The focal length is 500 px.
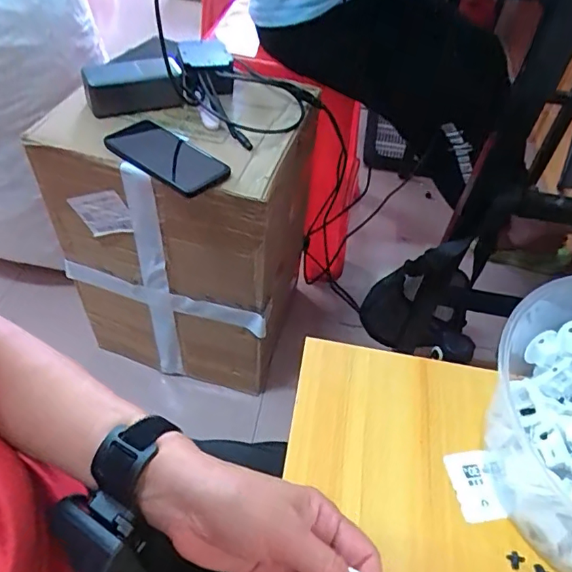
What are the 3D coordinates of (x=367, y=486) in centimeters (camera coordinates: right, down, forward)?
(6.1, 15.0, 37.4)

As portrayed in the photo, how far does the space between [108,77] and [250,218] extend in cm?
27.0

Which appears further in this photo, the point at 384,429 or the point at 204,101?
the point at 204,101

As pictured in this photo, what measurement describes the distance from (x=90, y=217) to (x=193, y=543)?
532 mm

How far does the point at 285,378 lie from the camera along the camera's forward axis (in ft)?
3.359

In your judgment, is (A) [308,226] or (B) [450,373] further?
(A) [308,226]

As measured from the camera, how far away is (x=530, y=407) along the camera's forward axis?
36.8 cm

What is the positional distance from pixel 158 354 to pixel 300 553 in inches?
27.63

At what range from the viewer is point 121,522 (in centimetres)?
29.3

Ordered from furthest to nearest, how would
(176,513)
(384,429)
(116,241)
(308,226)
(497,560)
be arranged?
(308,226)
(116,241)
(384,429)
(497,560)
(176,513)

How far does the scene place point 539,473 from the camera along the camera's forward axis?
1.152ft

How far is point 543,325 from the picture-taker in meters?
0.414

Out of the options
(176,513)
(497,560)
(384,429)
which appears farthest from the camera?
(384,429)

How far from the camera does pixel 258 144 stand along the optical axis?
637mm

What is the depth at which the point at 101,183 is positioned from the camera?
63.9 centimetres

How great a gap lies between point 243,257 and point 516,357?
37.2cm

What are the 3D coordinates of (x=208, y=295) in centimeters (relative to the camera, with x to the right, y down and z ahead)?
(-11.9, 1.4, 76.0)

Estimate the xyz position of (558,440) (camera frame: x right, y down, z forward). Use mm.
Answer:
(193, 109, 352)

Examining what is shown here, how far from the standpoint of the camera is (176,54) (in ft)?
2.287

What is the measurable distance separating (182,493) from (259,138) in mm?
480

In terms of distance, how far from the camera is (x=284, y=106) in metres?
0.715

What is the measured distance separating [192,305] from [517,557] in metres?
0.566

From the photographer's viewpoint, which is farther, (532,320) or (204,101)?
(204,101)
